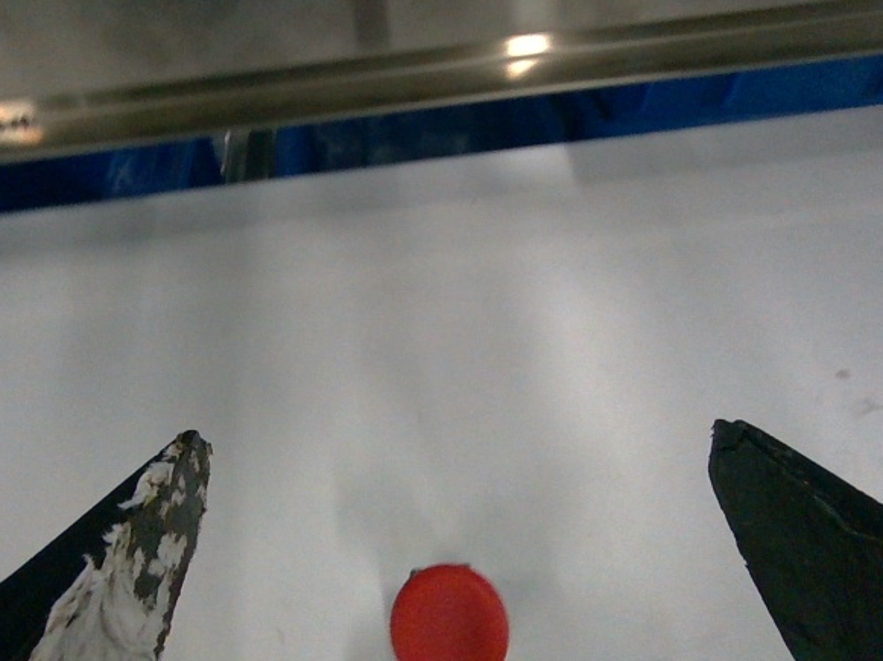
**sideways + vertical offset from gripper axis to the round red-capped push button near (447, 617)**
0.3 centimetres right and 11.2 centimetres down

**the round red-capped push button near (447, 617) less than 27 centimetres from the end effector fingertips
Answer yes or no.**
yes

